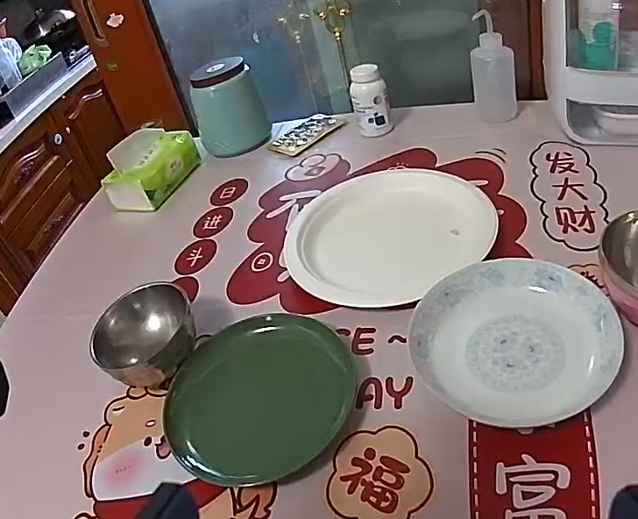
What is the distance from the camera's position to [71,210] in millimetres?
1754

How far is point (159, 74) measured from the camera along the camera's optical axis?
880 mm

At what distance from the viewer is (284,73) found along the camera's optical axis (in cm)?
86.2

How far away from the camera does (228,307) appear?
0.56 meters

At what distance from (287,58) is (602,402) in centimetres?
71.1

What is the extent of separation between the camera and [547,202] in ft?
1.84

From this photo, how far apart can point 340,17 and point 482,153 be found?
0.32 metres

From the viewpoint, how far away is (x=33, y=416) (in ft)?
1.70

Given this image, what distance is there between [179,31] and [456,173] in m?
0.54

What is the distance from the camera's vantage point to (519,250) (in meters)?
0.51

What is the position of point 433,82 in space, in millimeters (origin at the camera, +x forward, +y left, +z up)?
(827, -176, 292)

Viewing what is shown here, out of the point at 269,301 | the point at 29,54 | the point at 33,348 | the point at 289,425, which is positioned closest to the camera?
the point at 289,425

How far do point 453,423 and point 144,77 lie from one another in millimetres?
798

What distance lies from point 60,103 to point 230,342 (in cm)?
159.9

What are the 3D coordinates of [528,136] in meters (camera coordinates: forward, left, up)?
(0.675, -0.276, 0.174)

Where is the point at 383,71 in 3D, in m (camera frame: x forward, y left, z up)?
(0.828, -0.095, 0.307)

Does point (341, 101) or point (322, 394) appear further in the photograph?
point (341, 101)

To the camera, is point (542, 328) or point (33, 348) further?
point (33, 348)

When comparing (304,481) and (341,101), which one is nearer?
(304,481)

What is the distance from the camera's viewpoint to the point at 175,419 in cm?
44.3

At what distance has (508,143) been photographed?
0.67 m

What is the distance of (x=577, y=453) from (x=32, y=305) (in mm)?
698

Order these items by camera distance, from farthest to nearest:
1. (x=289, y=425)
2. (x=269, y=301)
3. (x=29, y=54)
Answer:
(x=29, y=54) > (x=269, y=301) > (x=289, y=425)
